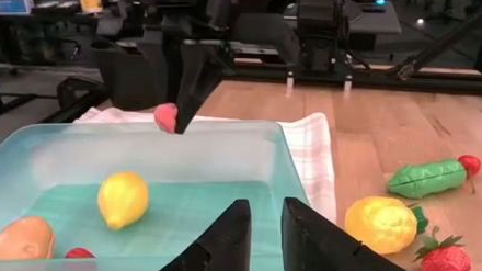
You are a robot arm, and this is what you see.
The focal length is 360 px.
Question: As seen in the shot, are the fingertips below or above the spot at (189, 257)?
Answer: Above

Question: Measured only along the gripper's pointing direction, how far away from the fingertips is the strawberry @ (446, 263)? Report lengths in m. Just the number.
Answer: 0.113

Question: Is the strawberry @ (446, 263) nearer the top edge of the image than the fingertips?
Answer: Nope

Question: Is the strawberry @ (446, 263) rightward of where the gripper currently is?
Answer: Yep

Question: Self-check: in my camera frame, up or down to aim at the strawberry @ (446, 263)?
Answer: down

